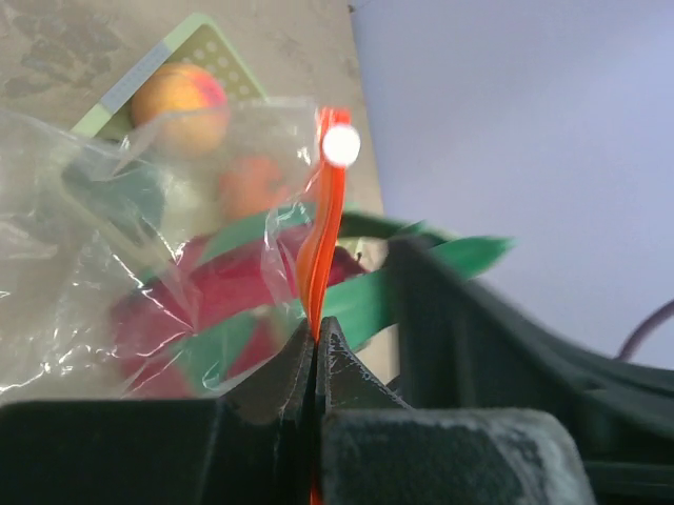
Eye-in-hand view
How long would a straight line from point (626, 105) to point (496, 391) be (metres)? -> Roughly 0.65 metres.
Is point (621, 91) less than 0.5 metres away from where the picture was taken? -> No.
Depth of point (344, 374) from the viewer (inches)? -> Roughly 4 inches.
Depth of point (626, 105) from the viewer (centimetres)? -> Roughly 60 centimetres.
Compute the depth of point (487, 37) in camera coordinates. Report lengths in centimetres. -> Roughly 69 centimetres.
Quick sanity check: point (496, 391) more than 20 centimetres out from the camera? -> No.
